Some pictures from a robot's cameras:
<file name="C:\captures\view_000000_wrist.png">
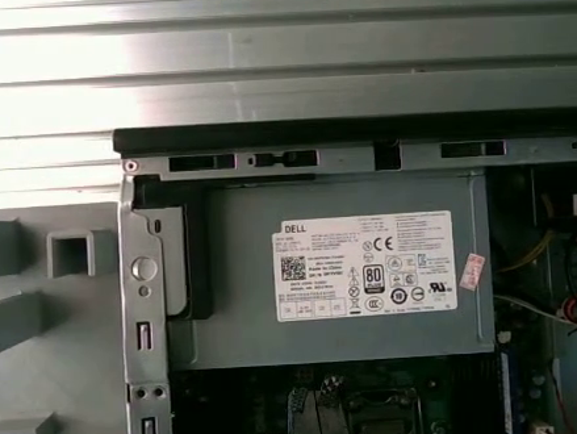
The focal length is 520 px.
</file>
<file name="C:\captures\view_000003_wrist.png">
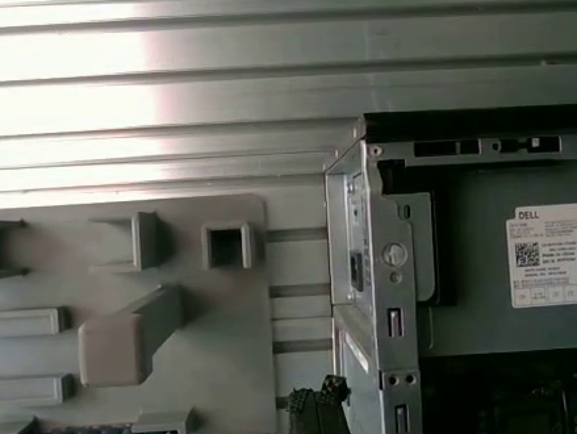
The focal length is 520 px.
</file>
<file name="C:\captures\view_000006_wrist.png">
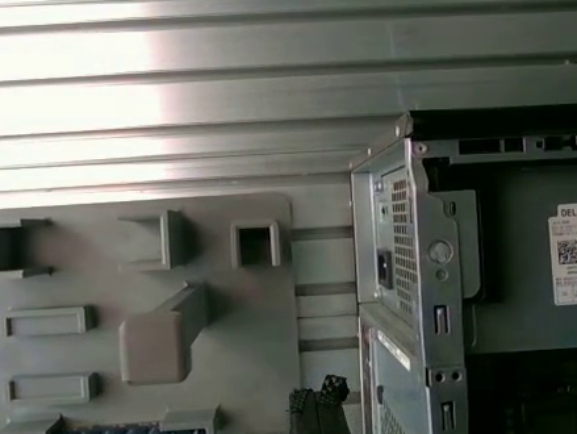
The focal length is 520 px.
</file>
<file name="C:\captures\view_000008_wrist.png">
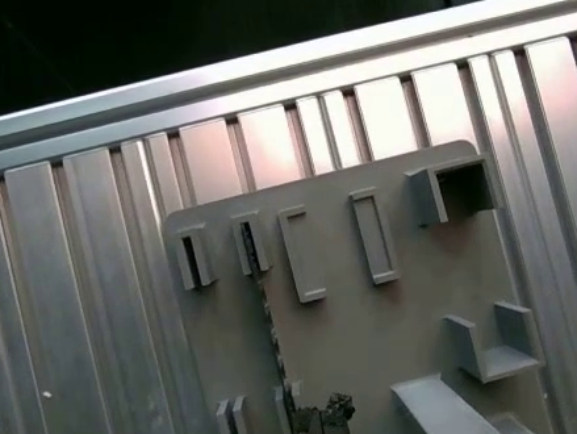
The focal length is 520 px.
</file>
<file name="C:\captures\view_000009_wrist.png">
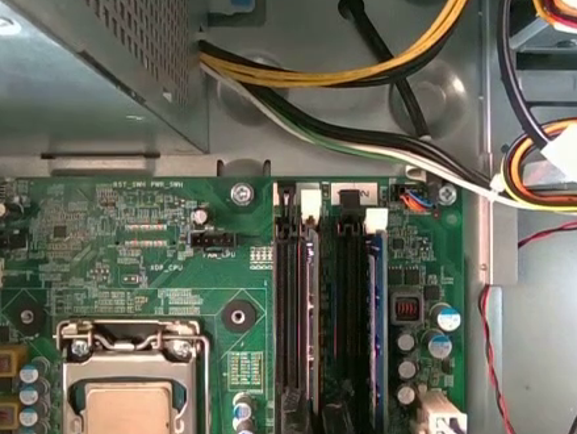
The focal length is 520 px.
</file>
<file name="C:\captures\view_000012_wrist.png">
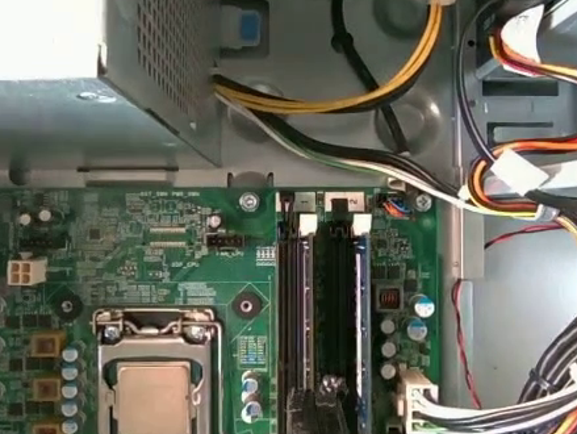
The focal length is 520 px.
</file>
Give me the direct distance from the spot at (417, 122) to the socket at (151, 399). About 6.4 inches, straight-line.
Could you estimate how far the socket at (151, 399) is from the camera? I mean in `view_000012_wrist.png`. About 8.3 inches from the camera.
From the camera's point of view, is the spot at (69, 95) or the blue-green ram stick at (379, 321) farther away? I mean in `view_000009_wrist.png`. It would be the blue-green ram stick at (379, 321).
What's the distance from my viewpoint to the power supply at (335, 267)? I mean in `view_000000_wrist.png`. Its depth is about 8.8 inches.
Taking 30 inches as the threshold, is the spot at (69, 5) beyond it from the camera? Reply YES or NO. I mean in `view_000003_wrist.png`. NO.
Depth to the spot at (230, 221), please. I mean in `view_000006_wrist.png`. It's 14.5 inches away.
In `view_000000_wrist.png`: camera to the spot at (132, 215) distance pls It's about 8.1 inches away.
